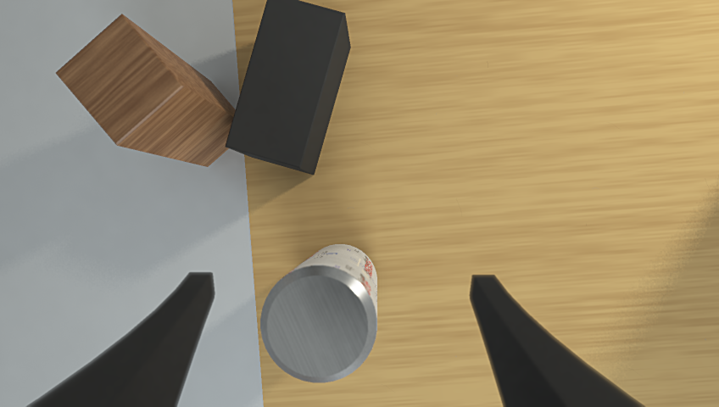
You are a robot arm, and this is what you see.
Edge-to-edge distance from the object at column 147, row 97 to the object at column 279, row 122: 0.6cm
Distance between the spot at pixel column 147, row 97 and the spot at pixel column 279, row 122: 7.9cm
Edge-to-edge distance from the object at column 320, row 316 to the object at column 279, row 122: 5.2cm
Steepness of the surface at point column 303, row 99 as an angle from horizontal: 0 degrees
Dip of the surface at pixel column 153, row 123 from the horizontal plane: 90 degrees
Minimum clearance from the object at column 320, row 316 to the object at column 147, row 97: 9.9cm
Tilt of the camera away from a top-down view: 2 degrees
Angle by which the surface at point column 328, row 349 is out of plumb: 90 degrees
